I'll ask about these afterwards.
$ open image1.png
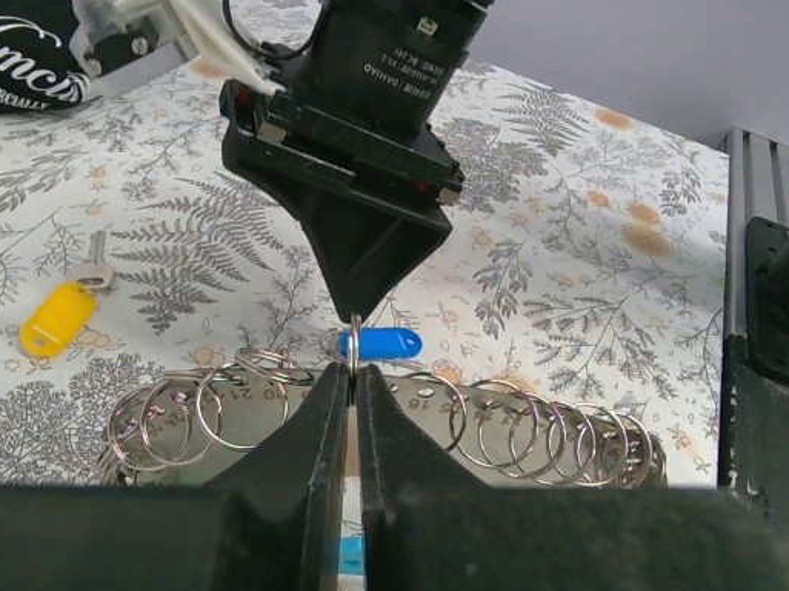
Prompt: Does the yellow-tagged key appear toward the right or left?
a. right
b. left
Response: b.

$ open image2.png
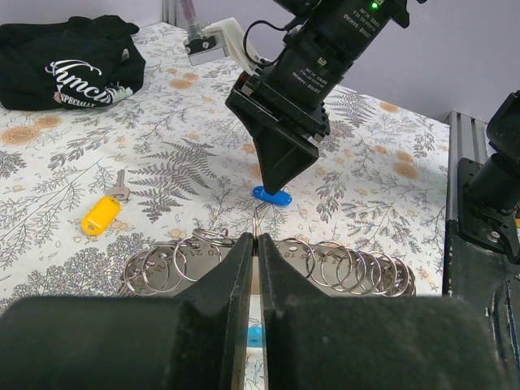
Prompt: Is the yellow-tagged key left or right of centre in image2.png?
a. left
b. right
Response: a.

